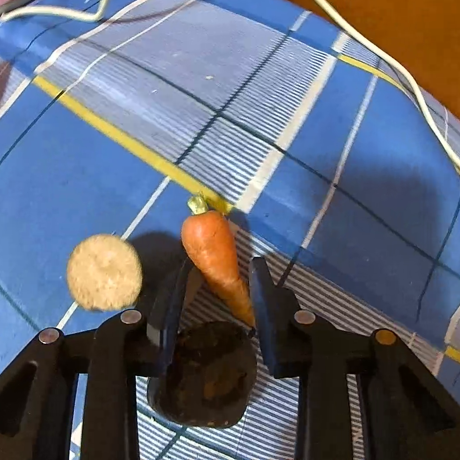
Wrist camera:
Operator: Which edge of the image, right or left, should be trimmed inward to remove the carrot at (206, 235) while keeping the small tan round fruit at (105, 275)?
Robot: right
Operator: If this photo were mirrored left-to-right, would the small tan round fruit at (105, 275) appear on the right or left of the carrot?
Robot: right
